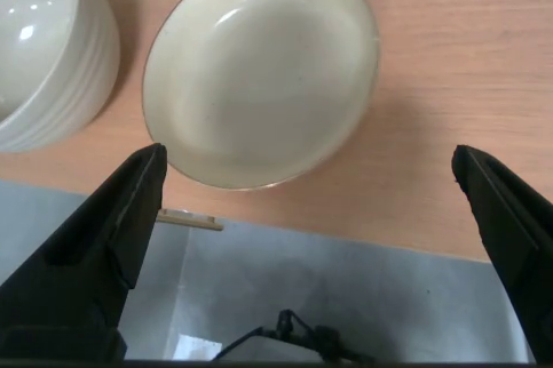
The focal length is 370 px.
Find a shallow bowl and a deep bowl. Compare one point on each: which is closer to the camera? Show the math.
Shallow bowl: at (261, 68), depth: about 27.1 cm
Deep bowl: at (12, 50), depth: about 31.8 cm
Compare the depths: 27.1 < 31.8
Closer to the camera: shallow bowl
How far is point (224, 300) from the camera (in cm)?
106.0
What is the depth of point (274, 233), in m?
1.04
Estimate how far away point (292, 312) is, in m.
0.98
